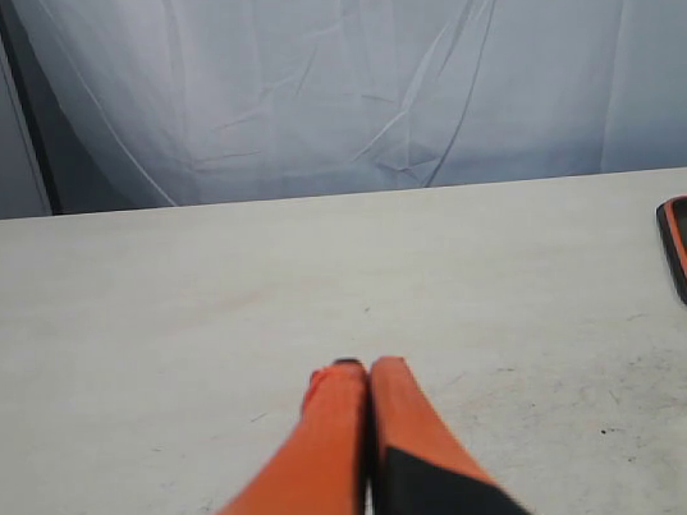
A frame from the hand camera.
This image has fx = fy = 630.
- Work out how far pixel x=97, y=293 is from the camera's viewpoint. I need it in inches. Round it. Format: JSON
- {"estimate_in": 21}
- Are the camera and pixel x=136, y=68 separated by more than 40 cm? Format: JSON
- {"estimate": true}
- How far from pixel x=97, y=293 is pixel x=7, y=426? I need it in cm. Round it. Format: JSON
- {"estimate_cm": 15}
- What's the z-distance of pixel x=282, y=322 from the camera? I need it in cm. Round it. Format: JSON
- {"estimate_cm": 48}
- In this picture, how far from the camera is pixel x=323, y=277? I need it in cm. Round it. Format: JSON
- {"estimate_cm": 54}
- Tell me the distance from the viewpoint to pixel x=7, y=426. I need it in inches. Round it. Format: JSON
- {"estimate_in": 16}
